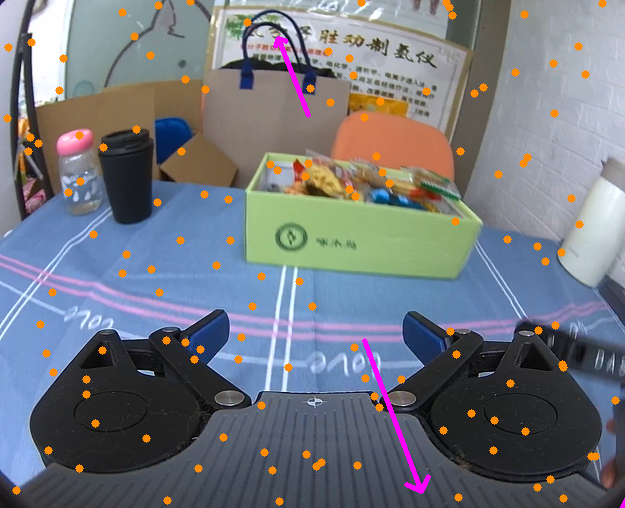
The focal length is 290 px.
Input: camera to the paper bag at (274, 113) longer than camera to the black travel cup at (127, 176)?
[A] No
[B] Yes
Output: [B]
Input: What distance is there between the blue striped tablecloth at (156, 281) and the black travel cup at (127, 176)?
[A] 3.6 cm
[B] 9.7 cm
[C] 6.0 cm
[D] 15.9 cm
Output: [D]
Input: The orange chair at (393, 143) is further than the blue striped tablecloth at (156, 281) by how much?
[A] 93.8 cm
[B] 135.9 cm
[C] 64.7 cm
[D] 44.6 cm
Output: [D]
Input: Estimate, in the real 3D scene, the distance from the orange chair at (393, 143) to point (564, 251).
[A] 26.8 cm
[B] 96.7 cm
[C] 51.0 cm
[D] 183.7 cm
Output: [C]
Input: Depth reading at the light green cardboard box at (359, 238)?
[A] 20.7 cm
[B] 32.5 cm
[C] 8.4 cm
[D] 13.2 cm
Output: [B]
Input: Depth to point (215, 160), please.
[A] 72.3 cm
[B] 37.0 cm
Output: [A]
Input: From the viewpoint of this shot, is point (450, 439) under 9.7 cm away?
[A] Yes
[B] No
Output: [A]
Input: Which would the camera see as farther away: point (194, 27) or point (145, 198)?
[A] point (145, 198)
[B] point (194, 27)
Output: [B]
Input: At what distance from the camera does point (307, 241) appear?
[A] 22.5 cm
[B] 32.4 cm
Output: [B]
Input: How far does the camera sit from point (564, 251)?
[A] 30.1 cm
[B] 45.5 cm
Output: [B]
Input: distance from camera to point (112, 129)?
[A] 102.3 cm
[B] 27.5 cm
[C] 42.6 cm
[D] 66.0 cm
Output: [C]
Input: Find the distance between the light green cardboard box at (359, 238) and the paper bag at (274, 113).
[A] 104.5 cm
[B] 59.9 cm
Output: [B]
